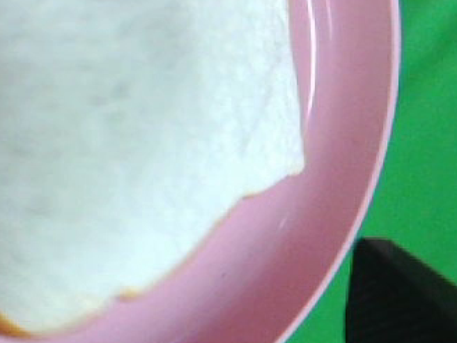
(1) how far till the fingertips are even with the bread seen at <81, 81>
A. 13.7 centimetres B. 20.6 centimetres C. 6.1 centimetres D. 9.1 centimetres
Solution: C.
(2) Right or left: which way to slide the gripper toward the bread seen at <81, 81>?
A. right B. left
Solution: B.
